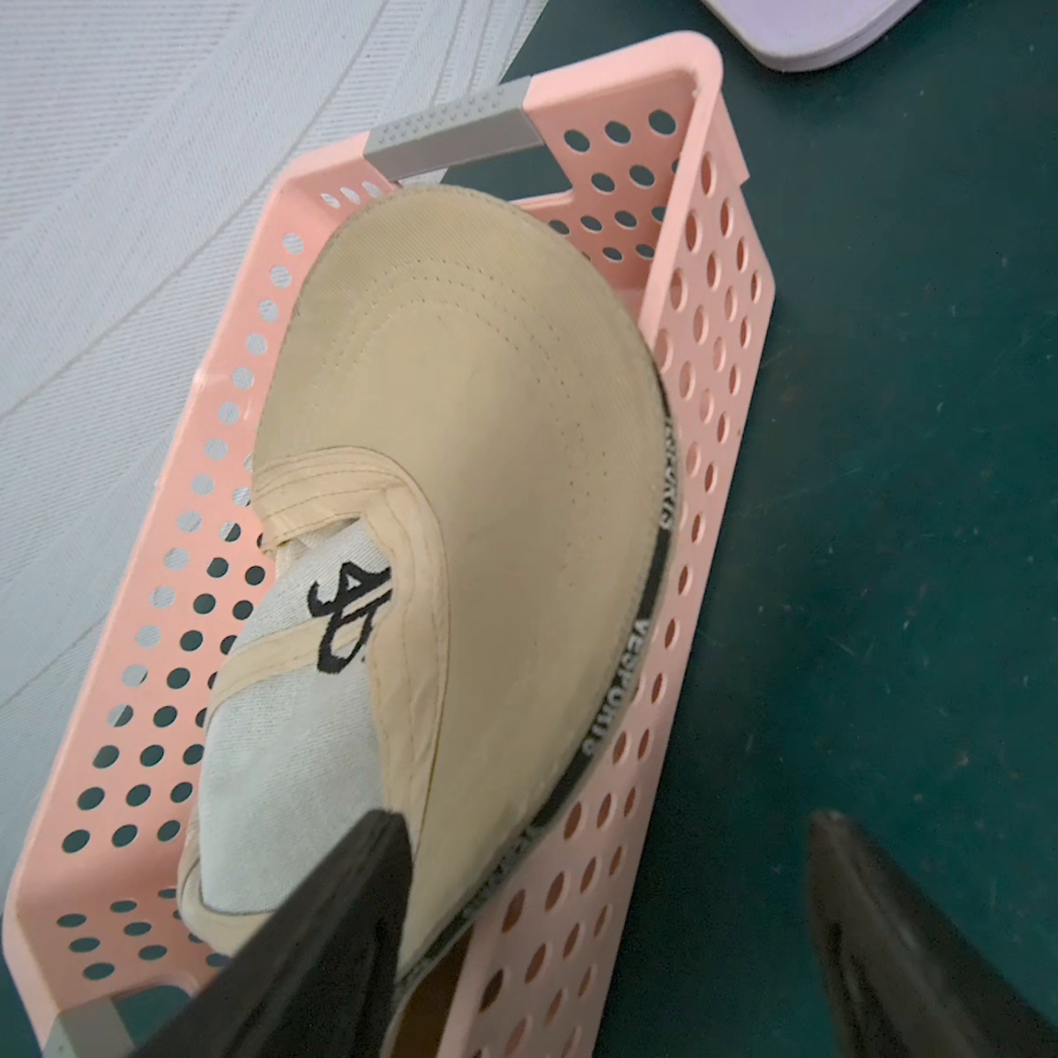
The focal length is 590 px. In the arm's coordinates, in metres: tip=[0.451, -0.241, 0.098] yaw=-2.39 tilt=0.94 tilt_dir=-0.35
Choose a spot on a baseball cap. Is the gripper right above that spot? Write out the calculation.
Baseball cap: at (482, 439)
Where the gripper would land: (768, 801)
Offset right in the image ≈ -0.039 m
Offset up in the image ≈ 0.080 m
Image right, in the arm's axes = (cos(yaw), sin(yaw)) = (cos(-2.39), sin(-2.39)) = (-0.731, -0.683)
Image up, in the arm's axes = (-sin(yaw), cos(yaw)) = (0.683, -0.731)
Move = offset right * image right + offset up * image up = -0.039 * (-0.731, -0.683) + 0.080 * (0.683, -0.731) = (0.083, -0.032) m
Goal = tip + move = (0.451, -0.241) + (0.083, -0.032) = (0.534, -0.273) m
Distance to move = sqrt(0.083^2 + (-0.032)^2) = 0.089 m
Lined up (within 0.02 m)? 0.089 >= 0.02, so no
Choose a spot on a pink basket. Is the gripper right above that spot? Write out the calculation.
Pink basket: at (720, 302)
Where the gripper would land: (768, 801)
Offset right in the image ≈ 0.011 m (as if seen from straight overhead; perspective puts the point's pixel left of the landing spot)
Offset up in the image ≈ 0.121 m
Image right, in the arm's axes = (cos(yaw), sin(yaw)) = (cos(-2.39), sin(-2.39)) = (-0.731, -0.683)
Image up, in the arm's axes = (-sin(yaw), cos(yaw)) = (0.683, -0.731)
Move = offset right * image right + offset up * image up = 0.011 * (-0.731, -0.683) + 0.121 * (0.683, -0.731) = (0.075, -0.096) m
Goal = tip + move = (0.451, -0.241) + (0.075, -0.096) = (0.526, -0.337) m
Distance to move = sqrt(0.075^2 + (-0.096)^2) = 0.122 m
Lined up (within 0.02 m)? 0.122 >= 0.02, so no
